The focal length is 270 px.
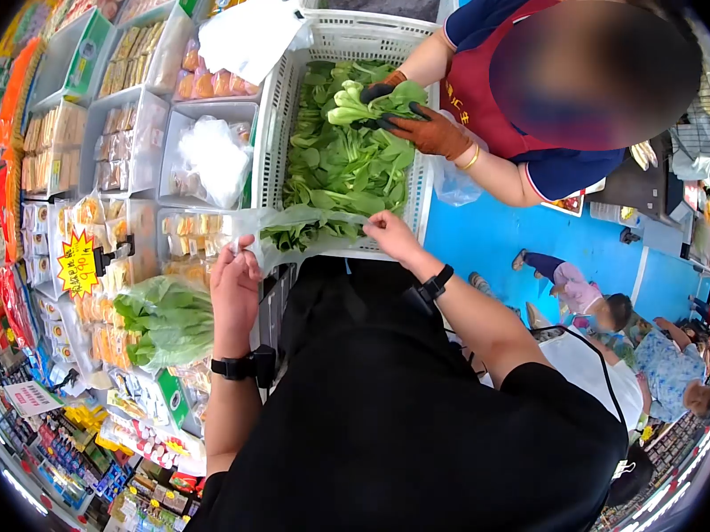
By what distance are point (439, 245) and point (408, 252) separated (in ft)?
3.825

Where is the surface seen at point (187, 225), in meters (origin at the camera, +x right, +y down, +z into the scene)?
(-0.491, -0.114, 0.683)

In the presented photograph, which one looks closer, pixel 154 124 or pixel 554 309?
pixel 154 124

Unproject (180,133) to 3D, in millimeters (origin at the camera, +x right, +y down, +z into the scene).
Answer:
(-533, -395, 629)

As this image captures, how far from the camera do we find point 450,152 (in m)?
0.422

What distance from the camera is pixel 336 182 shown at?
0.772 m

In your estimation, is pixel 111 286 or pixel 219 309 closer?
pixel 219 309

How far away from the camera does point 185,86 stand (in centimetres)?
53.8

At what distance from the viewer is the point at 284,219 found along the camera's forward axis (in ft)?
1.693

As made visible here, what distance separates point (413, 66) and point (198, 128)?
1.748ft

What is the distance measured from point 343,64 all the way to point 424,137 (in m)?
0.508

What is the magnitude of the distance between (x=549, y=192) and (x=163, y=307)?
35.34 inches

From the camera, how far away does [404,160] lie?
732 mm

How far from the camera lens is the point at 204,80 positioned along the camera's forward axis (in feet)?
1.794

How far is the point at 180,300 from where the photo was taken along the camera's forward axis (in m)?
0.585

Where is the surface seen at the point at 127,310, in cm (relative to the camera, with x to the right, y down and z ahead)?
(-53.3, 11.1, 46.6)

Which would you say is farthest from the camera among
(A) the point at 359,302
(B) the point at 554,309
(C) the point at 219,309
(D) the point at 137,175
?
(B) the point at 554,309

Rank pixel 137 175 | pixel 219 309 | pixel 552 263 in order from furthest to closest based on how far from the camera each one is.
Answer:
pixel 552 263, pixel 137 175, pixel 219 309

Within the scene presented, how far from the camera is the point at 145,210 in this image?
58.2 centimetres

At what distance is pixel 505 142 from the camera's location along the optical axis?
431mm

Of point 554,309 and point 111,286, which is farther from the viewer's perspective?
point 554,309

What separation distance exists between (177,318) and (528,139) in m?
0.865

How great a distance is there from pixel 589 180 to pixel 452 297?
0.359 meters
